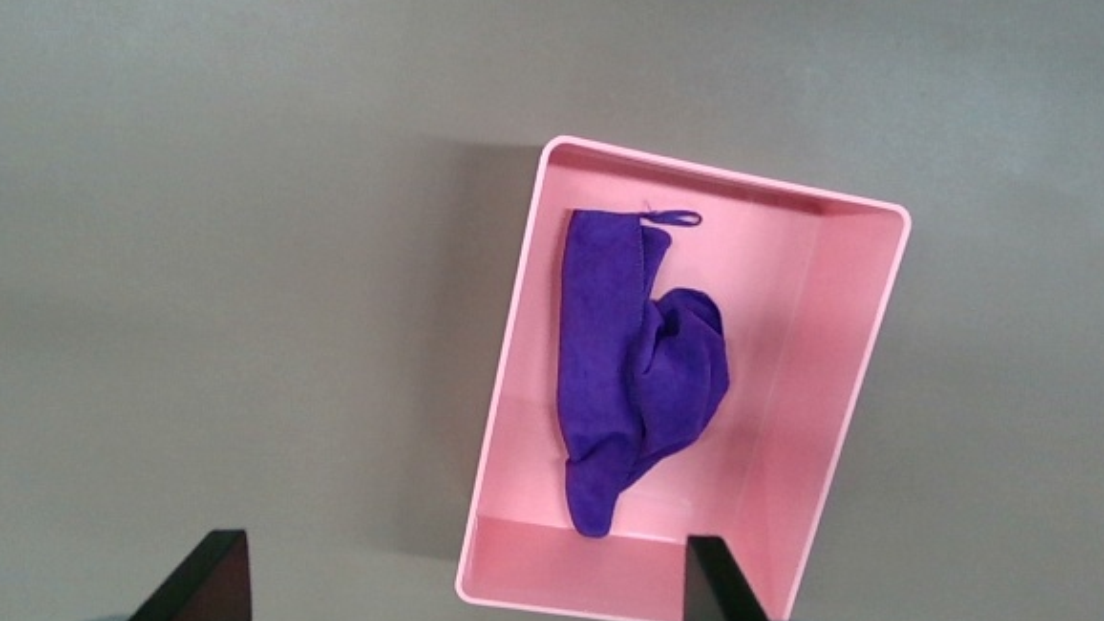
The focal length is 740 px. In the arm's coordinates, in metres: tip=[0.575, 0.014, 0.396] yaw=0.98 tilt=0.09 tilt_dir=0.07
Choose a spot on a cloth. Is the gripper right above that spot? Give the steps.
Cloth: pixel (640, 360)
Going straight down, the gripper lands at: (473, 261)
Gap right in the image: about 0.120 m
Gap up in the image: about -0.069 m
Image right, in the arm's axes = (cos(yaw), sin(yaw)) = (cos(0.98), sin(0.98)) = (0.557, 0.830)
Image up, in the arm's axes = (-sin(yaw), cos(yaw)) = (-0.830, 0.557)
Move = gap right * image right + gap up * image up = 0.120 * (0.557, 0.830) + (-0.069) * (-0.830, 0.557) = (0.124, 0.061) m
New position = tip + move = (0.575, 0.014) + (0.124, 0.061) = (0.699, 0.075) m
Length of the move = sqrt(0.124^2 + 0.061^2) = 0.138 m
Lined up (within 0.02 m)? 0.138 >= 0.02, so no
